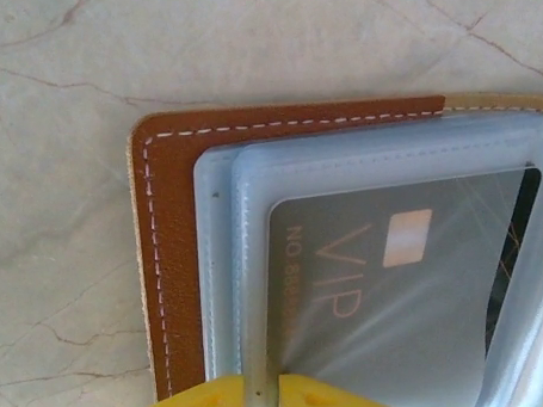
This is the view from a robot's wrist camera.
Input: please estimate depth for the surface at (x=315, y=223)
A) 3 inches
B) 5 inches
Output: A)
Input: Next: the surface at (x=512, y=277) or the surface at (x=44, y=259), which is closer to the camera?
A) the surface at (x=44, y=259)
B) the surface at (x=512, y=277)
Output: A)
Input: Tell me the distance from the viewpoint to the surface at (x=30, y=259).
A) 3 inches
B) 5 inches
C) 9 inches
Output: A)
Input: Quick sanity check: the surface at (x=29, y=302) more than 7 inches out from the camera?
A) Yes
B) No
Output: B)
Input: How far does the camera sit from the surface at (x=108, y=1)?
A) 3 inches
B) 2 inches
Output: A)
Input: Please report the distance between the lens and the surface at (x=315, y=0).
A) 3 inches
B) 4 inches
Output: A)
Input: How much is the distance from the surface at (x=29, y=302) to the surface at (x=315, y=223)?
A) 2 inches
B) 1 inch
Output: A)
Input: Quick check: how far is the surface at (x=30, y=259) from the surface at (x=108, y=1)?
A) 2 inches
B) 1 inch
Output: A)
